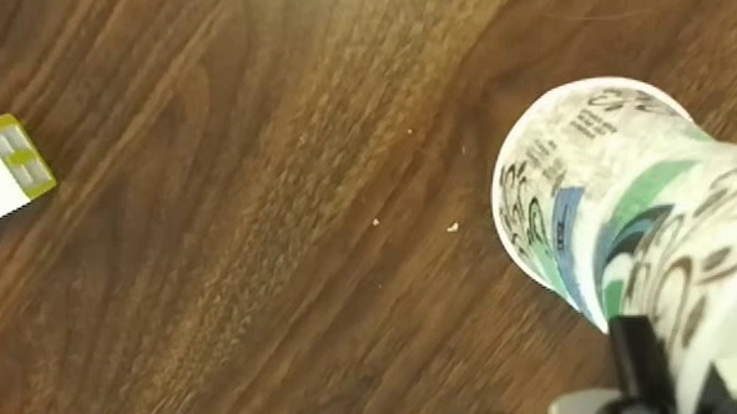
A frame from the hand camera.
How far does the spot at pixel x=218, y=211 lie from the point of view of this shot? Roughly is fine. roughly 36 centimetres
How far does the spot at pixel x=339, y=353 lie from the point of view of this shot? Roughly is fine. roughly 37 centimetres
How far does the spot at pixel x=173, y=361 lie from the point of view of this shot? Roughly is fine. roughly 37 centimetres
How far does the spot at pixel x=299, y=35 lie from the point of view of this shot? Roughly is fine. roughly 34 centimetres
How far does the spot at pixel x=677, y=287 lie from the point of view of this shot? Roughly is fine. roughly 16 centimetres
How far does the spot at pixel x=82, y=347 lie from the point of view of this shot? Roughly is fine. roughly 37 centimetres
